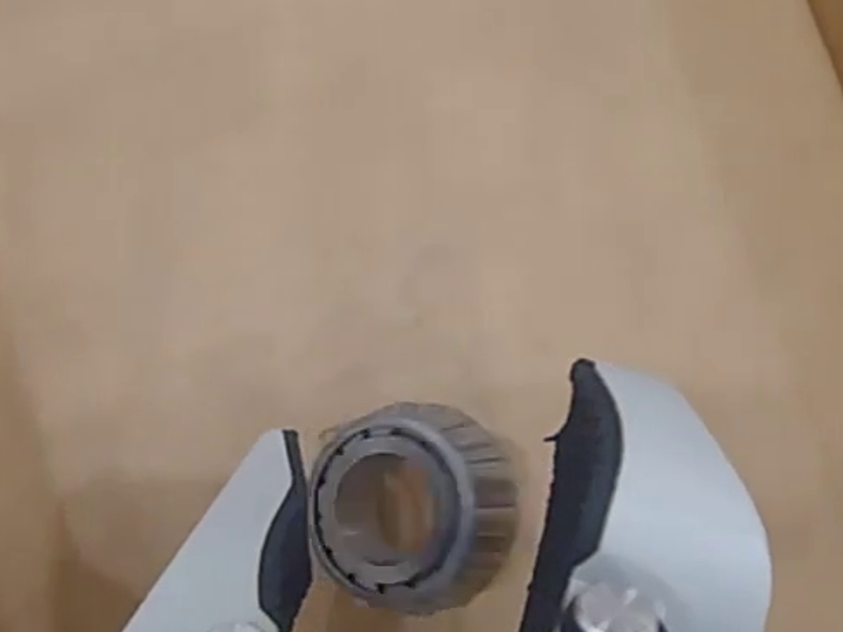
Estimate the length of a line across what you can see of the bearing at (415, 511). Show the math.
Physical span ~ 3.2 cm
Edges: (415, 404), (415, 615)
Apparent span = 615 - 404 = 211 px
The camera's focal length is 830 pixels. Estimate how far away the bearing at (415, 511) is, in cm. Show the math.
Depth = focal length * physical span / apparent span = 830 * 3.2 / 211 = 12.6 cm
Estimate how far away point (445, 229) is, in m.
0.165
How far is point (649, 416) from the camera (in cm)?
10.1
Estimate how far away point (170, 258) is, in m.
0.164
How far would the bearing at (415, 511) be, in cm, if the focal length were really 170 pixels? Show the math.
Depth = focal length * physical span / apparent span = 170 * 3.2 / 211 = 2.6 cm
